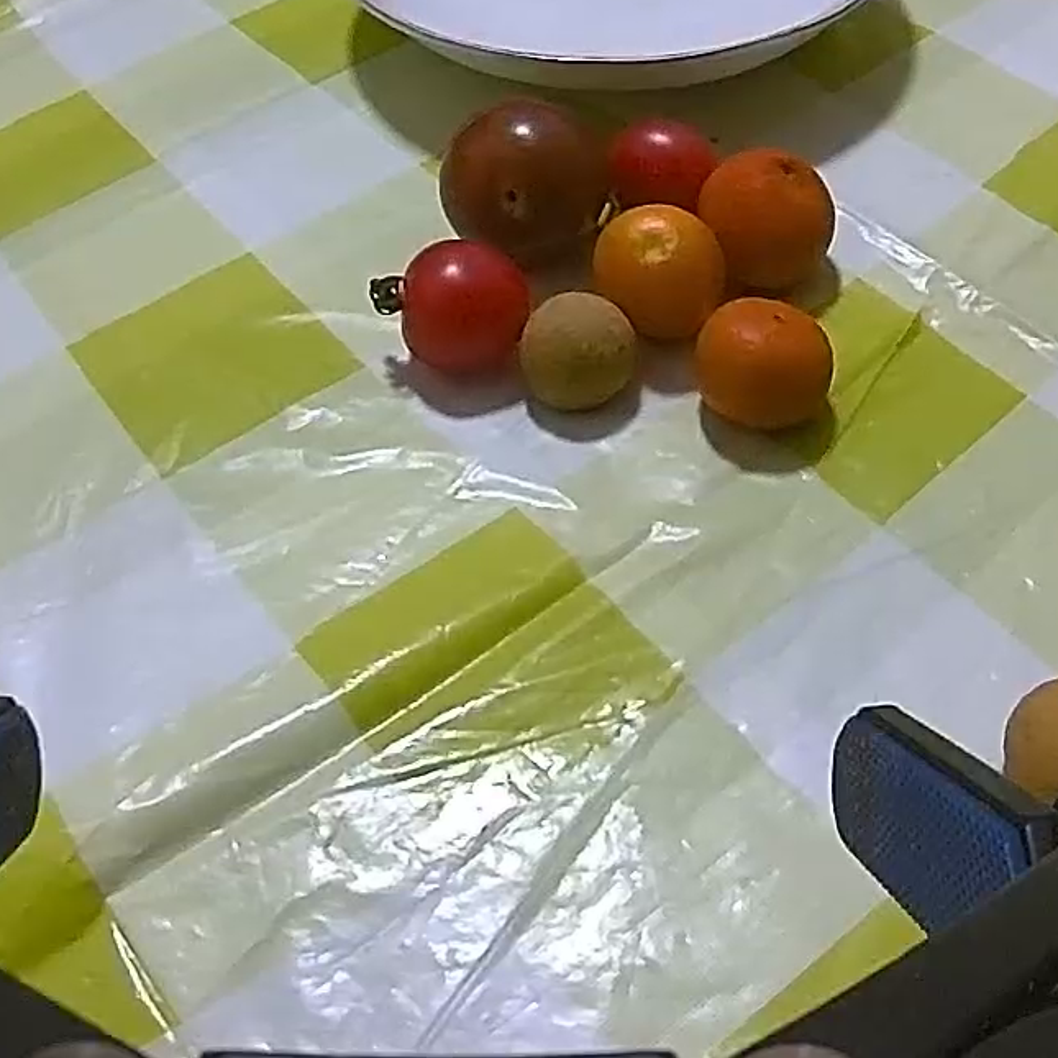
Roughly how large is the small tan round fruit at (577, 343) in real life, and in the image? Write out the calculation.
Physical size ≈ 2.6 cm
Opposite edges: (577, 291), (577, 410)
Size in pixels = 410 − 291 = 119 px
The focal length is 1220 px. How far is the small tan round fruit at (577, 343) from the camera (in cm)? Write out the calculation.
Distance = focal length × physical size / size in pixels = 1220 × 2.6 / 119 = 26.7 cm
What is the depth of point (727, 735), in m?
0.21
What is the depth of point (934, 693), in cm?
21.4
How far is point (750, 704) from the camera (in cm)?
21.8
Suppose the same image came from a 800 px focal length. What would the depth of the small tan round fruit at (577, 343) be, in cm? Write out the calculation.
Distance = focal length × physical size / size in pixels = 800 × 2.6 / 119 = 17.5 cm
